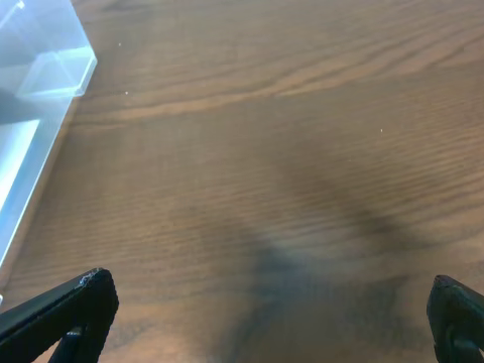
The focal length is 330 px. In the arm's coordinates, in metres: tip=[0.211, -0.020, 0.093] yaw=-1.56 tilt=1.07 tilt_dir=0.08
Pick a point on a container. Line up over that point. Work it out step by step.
Container: pixel (22, 61)
Going straight down, the gripper lands at: (292, 357)
Offset right in the image ≈ -0.224 m
Offset up in the image ≈ 0.223 m
Image right, in the arm's axes = (cos(yaw), sin(yaw)) = (cos(-1.56), sin(-1.56)) = (0.011, -1.000)
Image up, in the arm's axes = (-sin(yaw), cos(yaw)) = (1.000, 0.011)
Move = offset right * image right + offset up * image up = -0.224 * (0.011, -1.000) + 0.223 * (1.000, 0.011) = (0.221, 0.226) m
Target = tip + move = (0.211, -0.020) + (0.221, 0.226) = (0.432, 0.206) m
Length of the move = sqrt(0.221^2 + 0.226^2) = 0.316 m
Lined up before the move (within 0.02 m)? 0.316 >= 0.02, so no
